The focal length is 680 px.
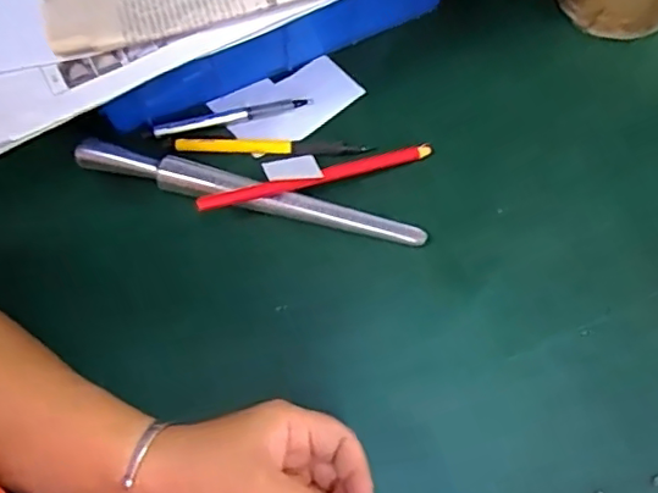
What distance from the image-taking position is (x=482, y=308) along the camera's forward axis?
445 millimetres

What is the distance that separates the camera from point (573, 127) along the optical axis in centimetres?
50.6

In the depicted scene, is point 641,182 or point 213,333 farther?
point 641,182

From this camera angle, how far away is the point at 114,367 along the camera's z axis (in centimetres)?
43.5

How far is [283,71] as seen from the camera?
20.92 inches

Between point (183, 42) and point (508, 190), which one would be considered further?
point (508, 190)

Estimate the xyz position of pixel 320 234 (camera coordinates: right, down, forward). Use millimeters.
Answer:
(-6, -8, 464)

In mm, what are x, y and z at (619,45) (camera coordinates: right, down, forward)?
(228, -158, 538)

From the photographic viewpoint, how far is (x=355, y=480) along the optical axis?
1.132ft

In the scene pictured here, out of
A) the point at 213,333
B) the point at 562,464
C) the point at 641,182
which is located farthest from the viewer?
the point at 641,182

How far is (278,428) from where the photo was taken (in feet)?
1.152

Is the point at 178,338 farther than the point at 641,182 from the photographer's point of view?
No

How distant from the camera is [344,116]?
511mm

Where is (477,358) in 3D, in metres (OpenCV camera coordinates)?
(0.093, 0.070, 0.429)

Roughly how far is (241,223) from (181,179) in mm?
51

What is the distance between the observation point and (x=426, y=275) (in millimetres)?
455

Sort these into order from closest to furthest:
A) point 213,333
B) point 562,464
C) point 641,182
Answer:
point 562,464 → point 213,333 → point 641,182

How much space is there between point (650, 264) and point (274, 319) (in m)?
0.260

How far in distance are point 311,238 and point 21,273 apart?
7.59 inches

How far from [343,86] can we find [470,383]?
0.800ft

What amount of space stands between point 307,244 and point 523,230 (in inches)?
5.85

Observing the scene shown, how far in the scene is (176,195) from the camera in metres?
0.477

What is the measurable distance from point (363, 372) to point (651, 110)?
0.307m
